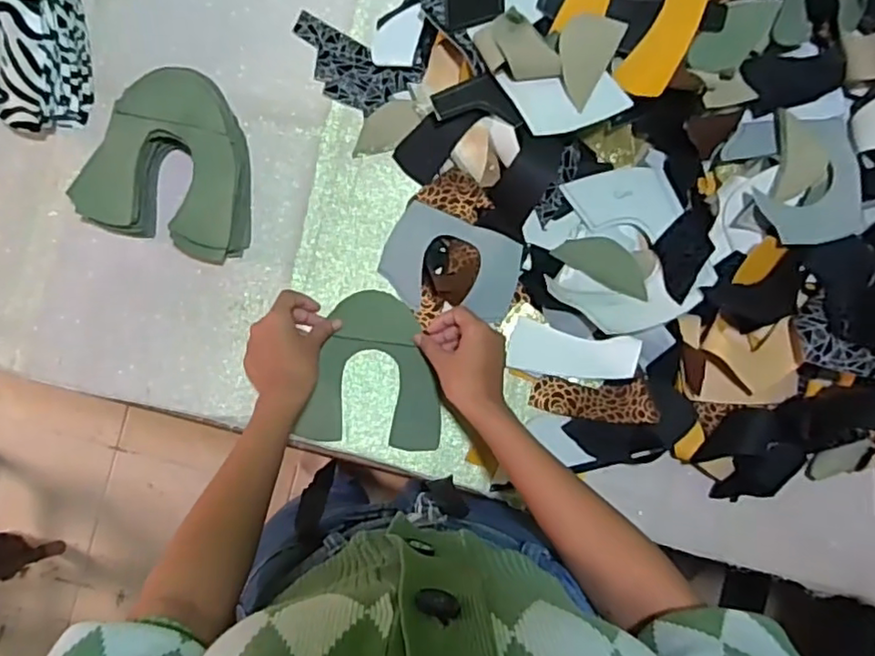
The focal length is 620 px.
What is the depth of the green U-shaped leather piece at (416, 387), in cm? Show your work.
Opposite edges: (389, 294), (390, 446)
Real size ≈ 16.1 cm
Apparent size = √((390 - 389)² + (446 - 294)²) = 152 px
Depth = focal length · real size / apparent size = 620 · 16.1 / 152 = 65.7 cm
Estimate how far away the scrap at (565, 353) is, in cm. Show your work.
Opposite edges: (506, 342), (638, 367)
Real size ≈ 13.8 cm
Apparent size = √((638 - 506)² + (367 - 342)²) = 134 px
Depth = focal length · real size / apparent size = 620 · 13.8 / 134 = 63.9 cm
